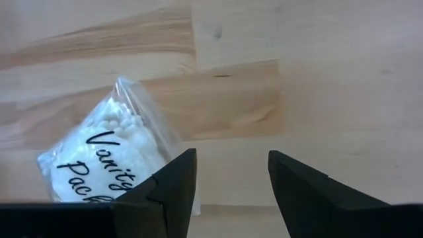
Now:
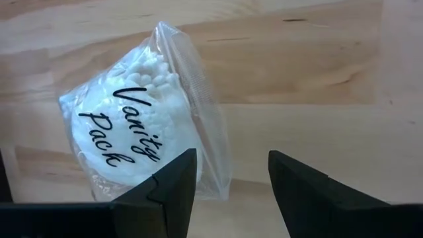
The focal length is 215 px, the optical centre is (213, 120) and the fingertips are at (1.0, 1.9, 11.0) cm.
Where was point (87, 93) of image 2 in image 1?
[63, 147]
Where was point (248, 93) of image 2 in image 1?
[194, 132]
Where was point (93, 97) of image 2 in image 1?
[69, 149]
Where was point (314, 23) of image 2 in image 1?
[236, 78]
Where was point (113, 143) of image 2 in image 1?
[92, 187]
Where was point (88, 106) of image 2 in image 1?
[65, 157]
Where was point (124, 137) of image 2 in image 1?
[101, 178]
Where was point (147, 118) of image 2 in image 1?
[118, 155]
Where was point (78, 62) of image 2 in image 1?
[47, 112]
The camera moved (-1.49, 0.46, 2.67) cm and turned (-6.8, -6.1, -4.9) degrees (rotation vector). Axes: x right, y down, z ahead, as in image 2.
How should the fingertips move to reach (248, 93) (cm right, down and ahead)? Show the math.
Match in image 1: (194, 132)
Lens distortion: small
Corrected for the turn = (194, 132) rotated by (6.8, 6.1, 4.9) degrees = (217, 106)
Parallax in x = 217 − 248 = -31 px
Pixels from centre = 217 − 213 = 4 px
Depth = (focal length × move right − pixels from centre × move ahead) / parallax = (215 × (-1.49) − 4 × 2.67) / (-31) = (-320.35 − 10.68) / (-31) = -331.03 / (-31) = 10.7 cm
Right of the camera = (x − centre x) × depth / focal length = (248 − 213) × 10.7 / 215 = 1.7 cm
Down from the camera = (y − centre y) × depth / focal length = (93 − 120) × 10.7 / 215 = -1.3 cm
From the fingertips = (right, down, depth) − fingertips = (1.7, -1.3, 10.7) − (1.0, 1.9, 11.0) = (0.7, -3.2, -0.3) cm
Is that point where the fingertips would close? no
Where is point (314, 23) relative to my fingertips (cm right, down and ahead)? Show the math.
Match in image 1: (236, 78)
Lens distortion: small
Corrected for the turn = (236, 78) rotated by (6.8, 6.1, 4.9) degrees = (265, 53)
Parallax in x = 265 − 314 = -49 px
Pixels from centre = 265 − 213 = 52 px
Depth = (focal length × move right − pixels from centre × move ahead) / parallax = (215 × (-1.49) − 52 × 2.67) / (-49) = (-320.35 − 138.84) / (-49) = -459.19 / (-49) = 9.4 cm
Right of the camera = (x − centre x) × depth / focal length = (314 − 213) × 9.4 / 215 = 4.4 cm
Down from the camera = (y − centre y) × depth / focal length = (23 − 120) × 9.4 / 215 = -4.2 cm
From the fingertips = (right, down, depth) − fingertips = (4.4, -4.2, 9.4) − (1.0, 1.9, 11.0) = (3.4, -6.1, -1.6) cm
Is that point where the fingertips would close? no
